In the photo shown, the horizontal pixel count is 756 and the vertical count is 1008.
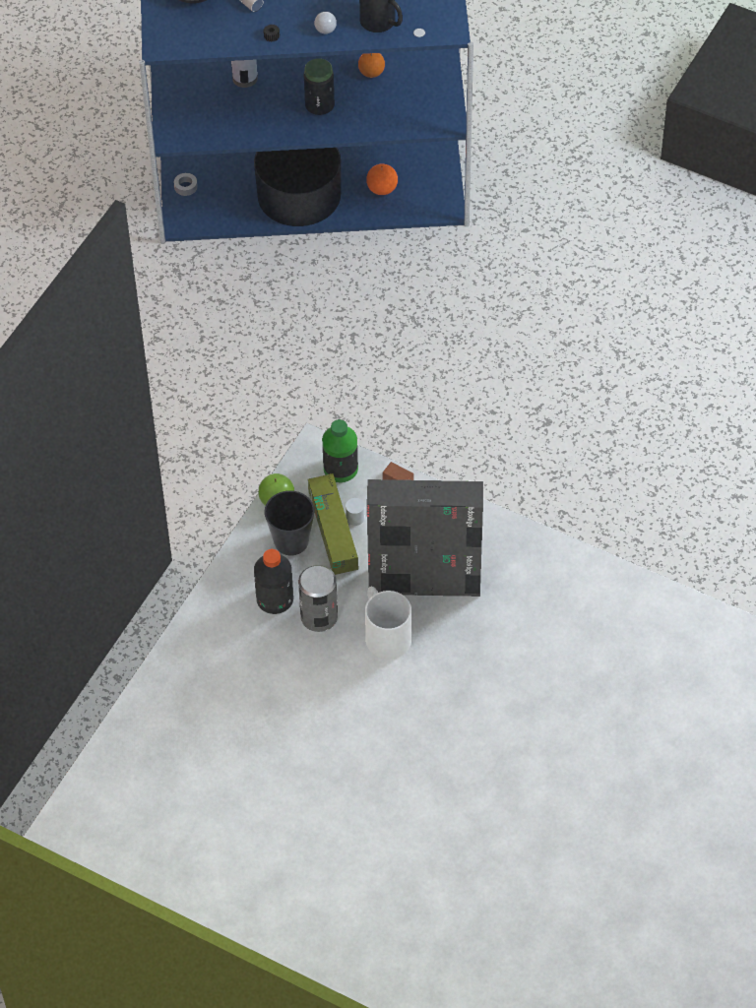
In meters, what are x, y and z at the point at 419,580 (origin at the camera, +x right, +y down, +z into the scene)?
(0.074, 0.135, 4.875)

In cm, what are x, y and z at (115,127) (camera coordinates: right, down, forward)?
(-62.4, -89.5, 655.4)

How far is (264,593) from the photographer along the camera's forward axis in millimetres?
4847

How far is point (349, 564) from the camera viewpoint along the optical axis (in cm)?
492.7

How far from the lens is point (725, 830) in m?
4.640

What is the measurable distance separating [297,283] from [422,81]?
53.7 cm

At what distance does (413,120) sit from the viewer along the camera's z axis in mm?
6149

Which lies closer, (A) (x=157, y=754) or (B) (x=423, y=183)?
(A) (x=157, y=754)

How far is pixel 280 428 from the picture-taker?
6.041 metres

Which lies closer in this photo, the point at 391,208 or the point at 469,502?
the point at 469,502

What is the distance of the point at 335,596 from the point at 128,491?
31.38 inches

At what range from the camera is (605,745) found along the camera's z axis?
186.47 inches

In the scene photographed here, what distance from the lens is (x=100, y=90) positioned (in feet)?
21.731

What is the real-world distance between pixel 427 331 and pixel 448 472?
0.393m

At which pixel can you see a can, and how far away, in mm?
(318, 598), 4779 mm

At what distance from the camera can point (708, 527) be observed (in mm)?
5879

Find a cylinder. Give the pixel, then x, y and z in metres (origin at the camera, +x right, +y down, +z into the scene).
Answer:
[355, 511], at (-0.040, 0.013, 4.975)

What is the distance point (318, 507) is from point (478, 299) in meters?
1.389
